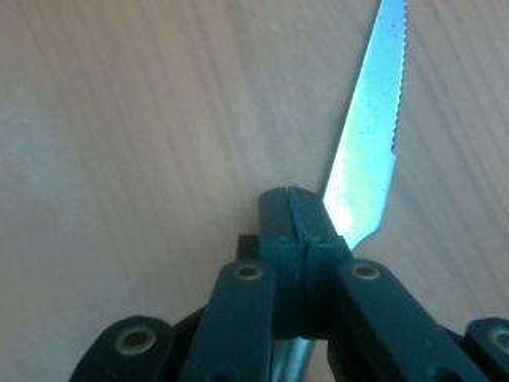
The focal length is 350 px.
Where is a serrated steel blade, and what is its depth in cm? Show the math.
Position in the image: (360, 179)
Endpoints: (347, 116), (395, 128)
Span in the image = sqrt((395 - 347)**2 + (128 - 116)**2) = 49 px
Physical span ~ 1.7 cm
Depth = focal length * physical span / span in the image = 350 * 1.7 / 49 = 12.1 cm
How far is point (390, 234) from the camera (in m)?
0.116
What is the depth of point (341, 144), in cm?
11.7
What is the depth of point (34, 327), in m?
0.106
